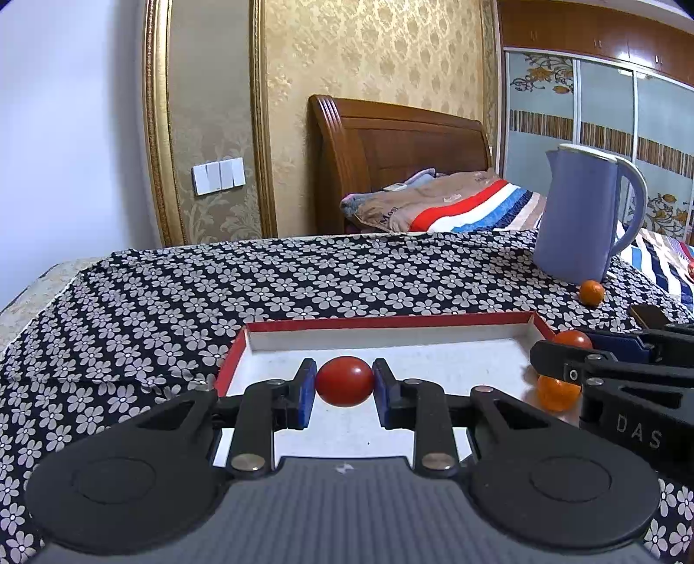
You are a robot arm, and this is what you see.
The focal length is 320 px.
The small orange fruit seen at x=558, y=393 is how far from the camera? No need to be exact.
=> 23 cm.
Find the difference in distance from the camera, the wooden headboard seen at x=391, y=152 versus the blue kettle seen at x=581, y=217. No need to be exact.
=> 97 cm.
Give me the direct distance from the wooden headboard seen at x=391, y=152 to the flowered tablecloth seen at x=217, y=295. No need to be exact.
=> 121 cm.
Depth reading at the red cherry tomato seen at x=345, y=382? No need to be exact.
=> 13 cm.
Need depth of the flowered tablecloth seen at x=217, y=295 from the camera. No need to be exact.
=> 44 cm.
